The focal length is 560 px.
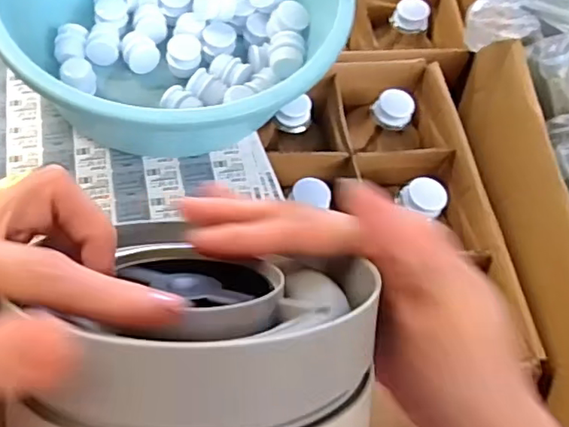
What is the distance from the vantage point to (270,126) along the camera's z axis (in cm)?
66.6

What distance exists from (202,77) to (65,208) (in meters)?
0.436

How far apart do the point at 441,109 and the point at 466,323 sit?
53.3cm

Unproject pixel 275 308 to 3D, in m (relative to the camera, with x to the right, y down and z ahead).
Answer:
(-0.005, 0.033, 0.203)

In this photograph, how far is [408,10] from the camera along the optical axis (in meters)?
0.743

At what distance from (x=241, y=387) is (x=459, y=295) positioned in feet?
0.255

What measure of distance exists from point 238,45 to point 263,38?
0.040 m

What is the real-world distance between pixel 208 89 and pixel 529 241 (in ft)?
1.152

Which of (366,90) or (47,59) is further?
(366,90)

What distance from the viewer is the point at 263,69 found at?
0.622 meters

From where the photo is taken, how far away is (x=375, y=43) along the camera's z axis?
2.407 ft

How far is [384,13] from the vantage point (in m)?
0.749

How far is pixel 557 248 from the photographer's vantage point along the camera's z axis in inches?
22.91

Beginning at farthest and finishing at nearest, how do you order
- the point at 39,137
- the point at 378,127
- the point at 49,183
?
the point at 378,127 > the point at 39,137 > the point at 49,183

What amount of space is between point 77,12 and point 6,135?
0.189 m

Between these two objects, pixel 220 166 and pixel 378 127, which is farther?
pixel 378 127

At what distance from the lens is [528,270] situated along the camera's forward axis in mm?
608

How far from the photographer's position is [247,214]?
9.89 inches

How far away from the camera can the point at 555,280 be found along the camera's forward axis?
0.582m

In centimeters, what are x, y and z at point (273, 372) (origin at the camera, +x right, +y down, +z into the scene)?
(-0.5, 4.9, 18.2)

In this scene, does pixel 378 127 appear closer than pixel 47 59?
No

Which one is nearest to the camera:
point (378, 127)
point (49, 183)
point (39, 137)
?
point (49, 183)

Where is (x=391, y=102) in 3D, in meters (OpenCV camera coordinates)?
(0.116, -0.127, 0.663)
